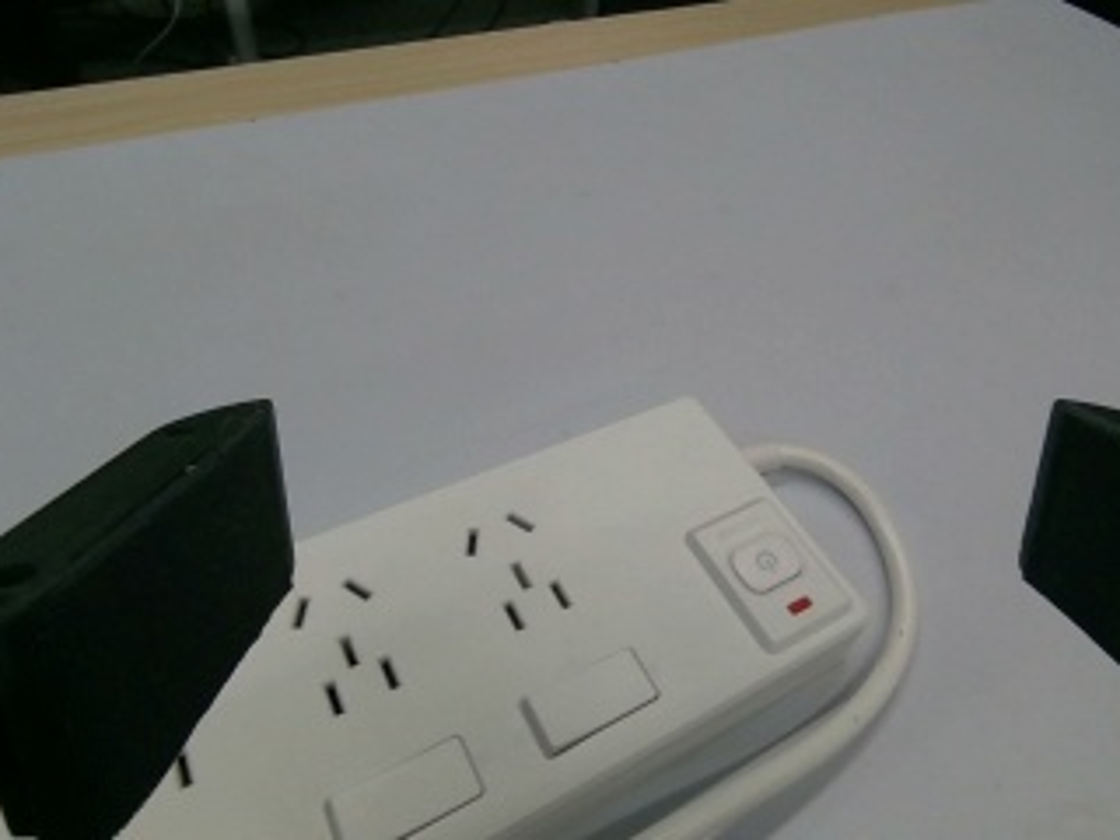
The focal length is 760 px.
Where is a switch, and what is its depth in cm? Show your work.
Pixel: (582, 705)
Opposite edges: (533, 730), (643, 669)
Span in the image = √((643 - 533)² + (730 - 669)²) = 126 px
Physical span ≈ 2.8 cm
Depth = focal length × physical span / span in the image = 760 × 2.8 / 126 = 16.9 cm
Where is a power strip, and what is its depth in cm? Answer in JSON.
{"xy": [572, 614], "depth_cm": 18.5}
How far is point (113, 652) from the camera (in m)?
0.063
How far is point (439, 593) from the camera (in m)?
0.185
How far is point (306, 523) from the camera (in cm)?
22.3
